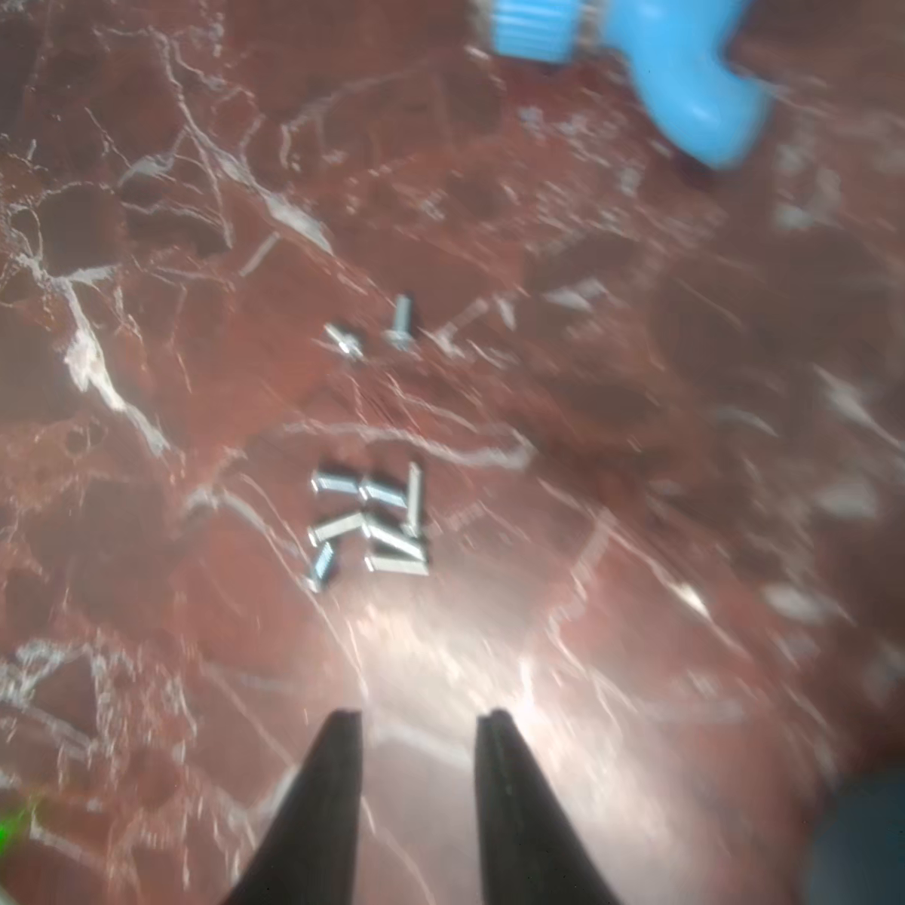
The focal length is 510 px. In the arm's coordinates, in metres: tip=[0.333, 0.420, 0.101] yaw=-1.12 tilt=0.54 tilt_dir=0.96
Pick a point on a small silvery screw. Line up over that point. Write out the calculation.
Small silvery screw: at (400, 334)
Where the gripper would land: (487, 605)
Error right in the picture ≈ -0.029 m
Error up in the picture ≈ 0.086 m
Picture right, in the arm's axes = (cos(yaw), sin(yaw)) = (cos(-1.12), sin(-1.12)) = (0.436, -0.900)
Picture up, in the arm's axes = (-sin(yaw), cos(yaw)) = (0.900, 0.436)
Move = error right × picture right + error up × picture up = -0.029 × (0.436, -0.900) + 0.086 × (0.900, 0.436) = (0.065, 0.064) m
New position = tip + move = (0.333, 0.420) + (0.065, 0.064) = (0.398, 0.484) m
Length of the move = √(0.065² + 0.064²) = 0.091 m
Already lined up (within 0.02 m)? 0.091 ≥ 0.02, so no
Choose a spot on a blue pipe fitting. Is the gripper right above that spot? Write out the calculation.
Blue pipe fitting: at (707, 105)
Where the gripper would land: (487, 605)
Error right in the picture ≈ 0.061 m
Error up in the picture ≈ 0.133 m
Picture right, in the arm's axes = (cos(yaw), sin(yaw)) = (cos(-1.12), sin(-1.12)) = (0.436, -0.900)
Picture up, in the arm's axes = (-sin(yaw), cos(yaw)) = (0.900, 0.436)
Move = error right × picture right + error up × picture up = 0.061 × (0.436, -0.900) + 0.133 × (0.900, 0.436) = (0.146, 0.003) m
New position = tip + move = (0.333, 0.420) + (0.146, 0.003) = (0.479, 0.423) m
Length of the move = √(0.146² + 0.003²) = 0.146 m
Lined up (within 0.02 m)? 0.146 ≥ 0.02, so no
